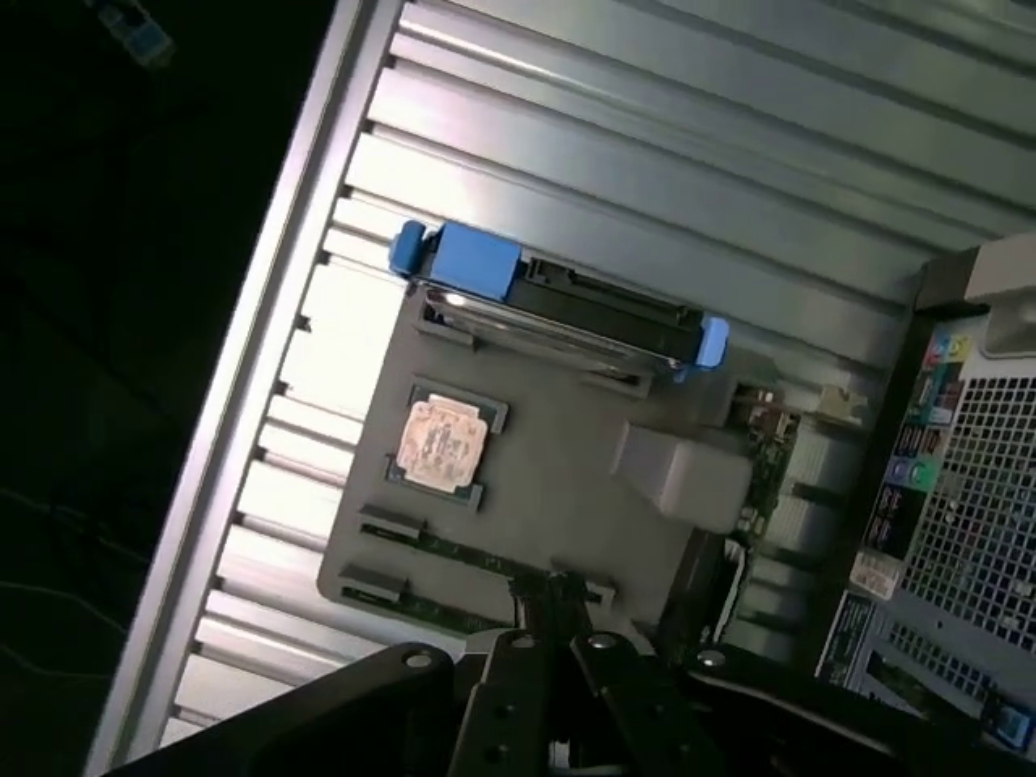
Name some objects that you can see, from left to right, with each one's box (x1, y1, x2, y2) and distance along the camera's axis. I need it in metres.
- gray foam tray: [319, 290, 707, 623]; 0.360 m
- gray plastic block: [612, 424, 753, 534]; 0.225 m

